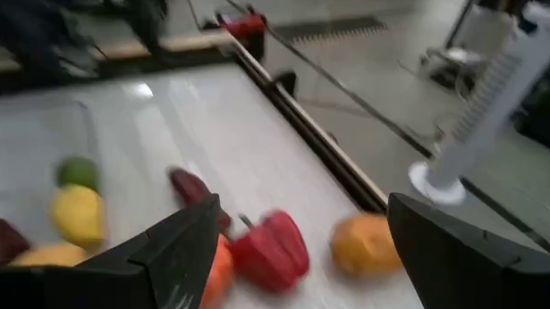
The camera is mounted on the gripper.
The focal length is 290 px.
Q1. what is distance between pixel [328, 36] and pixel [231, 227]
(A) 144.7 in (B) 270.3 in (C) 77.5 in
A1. A

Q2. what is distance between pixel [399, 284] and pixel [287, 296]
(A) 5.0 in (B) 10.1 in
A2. A

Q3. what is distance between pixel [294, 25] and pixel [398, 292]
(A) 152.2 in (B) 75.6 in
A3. A

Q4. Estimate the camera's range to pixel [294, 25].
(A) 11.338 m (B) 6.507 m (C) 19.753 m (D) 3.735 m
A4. D

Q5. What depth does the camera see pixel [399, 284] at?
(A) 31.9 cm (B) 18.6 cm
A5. A

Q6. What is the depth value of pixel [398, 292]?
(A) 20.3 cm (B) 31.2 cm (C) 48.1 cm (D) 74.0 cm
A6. B

